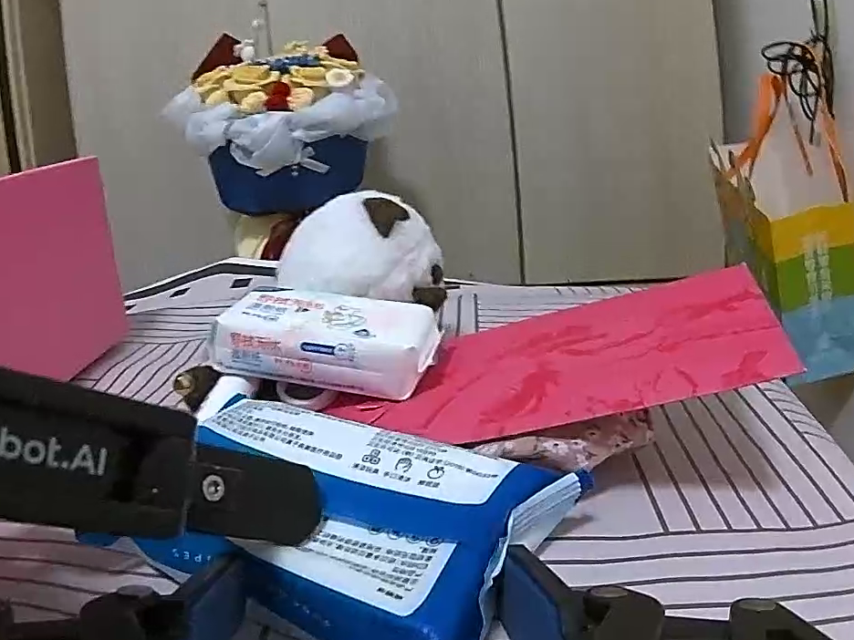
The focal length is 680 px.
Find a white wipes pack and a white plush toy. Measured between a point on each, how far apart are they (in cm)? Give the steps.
White wipes pack: pixel (323, 340), depth ≈ 24.0 cm
White plush toy: pixel (363, 245), depth ≈ 28.0 cm
Gap across the image ≈ 4.6 cm
Depth gap = 28.0 - 24.0 = 4.0 cm
Straight-line distance = √(gap across the image² + depth gap²) = √(4.6² + 4.0²) = 6.1 cm
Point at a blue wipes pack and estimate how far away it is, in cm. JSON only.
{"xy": [389, 586], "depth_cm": 13.8}
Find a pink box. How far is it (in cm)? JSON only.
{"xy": [4, 270], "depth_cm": 27.5}
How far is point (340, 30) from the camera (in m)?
0.911
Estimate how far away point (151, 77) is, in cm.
95.5
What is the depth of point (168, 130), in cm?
98.9
